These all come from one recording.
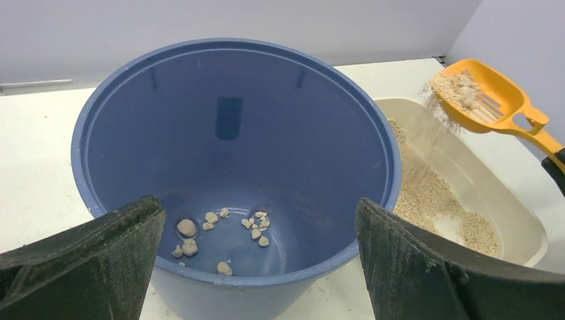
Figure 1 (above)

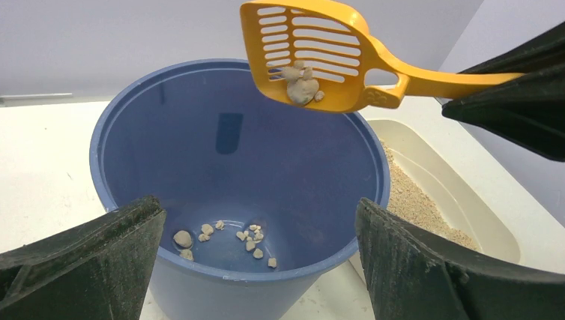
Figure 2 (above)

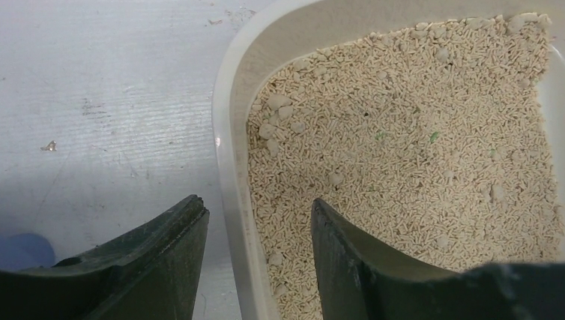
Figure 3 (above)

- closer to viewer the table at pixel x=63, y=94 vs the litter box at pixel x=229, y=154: The litter box
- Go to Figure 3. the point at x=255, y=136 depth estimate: 0.21 metres
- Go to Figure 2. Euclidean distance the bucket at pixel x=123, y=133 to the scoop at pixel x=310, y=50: 0.18 metres
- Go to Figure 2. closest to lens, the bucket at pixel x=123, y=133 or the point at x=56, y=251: The point at x=56, y=251
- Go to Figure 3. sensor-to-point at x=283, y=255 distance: 0.23 metres
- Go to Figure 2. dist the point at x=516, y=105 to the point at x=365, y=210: 0.15 metres
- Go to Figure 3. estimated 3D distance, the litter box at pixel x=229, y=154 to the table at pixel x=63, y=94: 0.14 metres
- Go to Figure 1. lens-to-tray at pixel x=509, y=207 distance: 0.53 metres
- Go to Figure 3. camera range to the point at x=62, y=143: 0.21 metres
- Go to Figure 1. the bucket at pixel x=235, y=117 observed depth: 0.39 metres
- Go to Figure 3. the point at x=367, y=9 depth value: 0.18 metres
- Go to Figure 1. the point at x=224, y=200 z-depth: 0.49 metres
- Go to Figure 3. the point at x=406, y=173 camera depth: 0.23 metres
